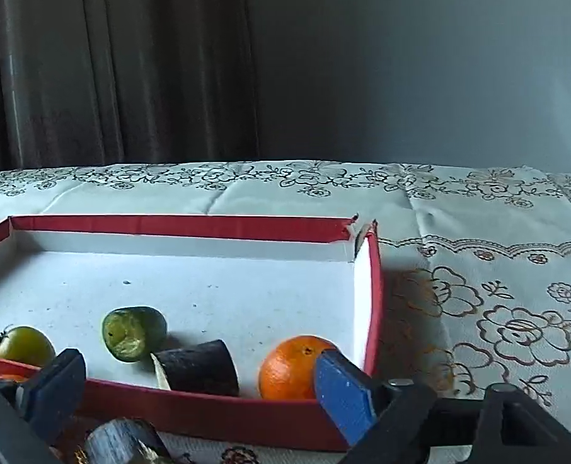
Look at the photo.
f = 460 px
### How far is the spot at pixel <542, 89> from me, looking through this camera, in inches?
Roughly 35.0 inches

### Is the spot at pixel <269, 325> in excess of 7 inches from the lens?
Yes

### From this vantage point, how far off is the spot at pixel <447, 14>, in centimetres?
Roughly 96.3 centimetres

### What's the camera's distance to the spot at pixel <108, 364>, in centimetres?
Roughly 25.1 centimetres

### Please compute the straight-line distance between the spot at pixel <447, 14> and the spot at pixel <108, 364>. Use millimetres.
Roughly 1034 millimetres

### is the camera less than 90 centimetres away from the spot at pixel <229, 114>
No

